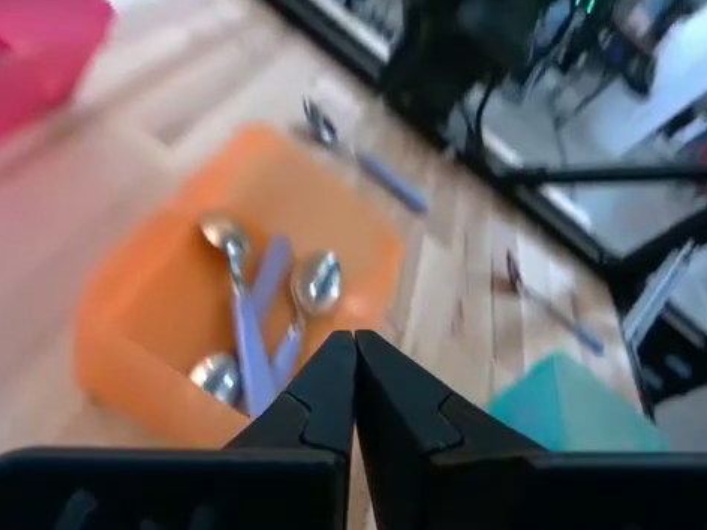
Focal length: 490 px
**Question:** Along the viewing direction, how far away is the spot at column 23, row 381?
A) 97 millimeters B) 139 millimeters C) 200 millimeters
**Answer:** C

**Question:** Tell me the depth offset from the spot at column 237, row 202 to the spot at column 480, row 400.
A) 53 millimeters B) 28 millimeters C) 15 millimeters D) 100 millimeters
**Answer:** A

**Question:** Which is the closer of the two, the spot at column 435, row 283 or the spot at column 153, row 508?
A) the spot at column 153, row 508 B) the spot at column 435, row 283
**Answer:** A

